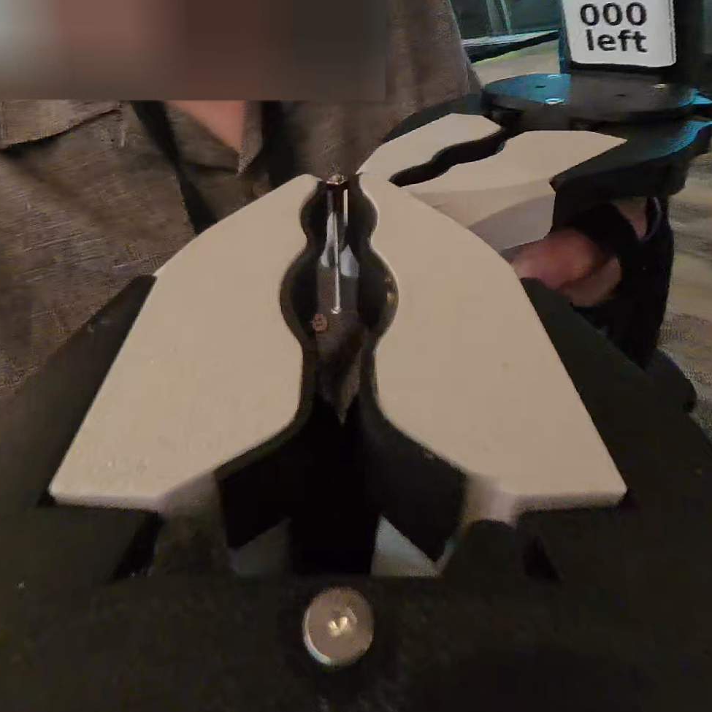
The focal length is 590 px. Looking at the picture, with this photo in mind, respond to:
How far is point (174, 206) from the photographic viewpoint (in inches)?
12.57

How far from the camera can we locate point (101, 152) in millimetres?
309

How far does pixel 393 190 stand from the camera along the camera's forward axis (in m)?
0.114

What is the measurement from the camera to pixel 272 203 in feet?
0.359

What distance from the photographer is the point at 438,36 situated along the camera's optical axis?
354 mm

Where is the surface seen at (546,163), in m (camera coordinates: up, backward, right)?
(0.054, -0.152, 0.052)

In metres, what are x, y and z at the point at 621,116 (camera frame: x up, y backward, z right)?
(0.077, -0.174, 0.084)

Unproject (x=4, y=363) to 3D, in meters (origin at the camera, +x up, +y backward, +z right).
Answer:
(0.002, -0.308, -0.182)

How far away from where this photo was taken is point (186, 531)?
6.5 cm

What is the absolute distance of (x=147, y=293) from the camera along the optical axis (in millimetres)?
90

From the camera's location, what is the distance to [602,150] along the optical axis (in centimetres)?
15.7

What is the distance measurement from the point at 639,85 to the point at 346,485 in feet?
0.780

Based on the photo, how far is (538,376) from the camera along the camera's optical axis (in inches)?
3.21
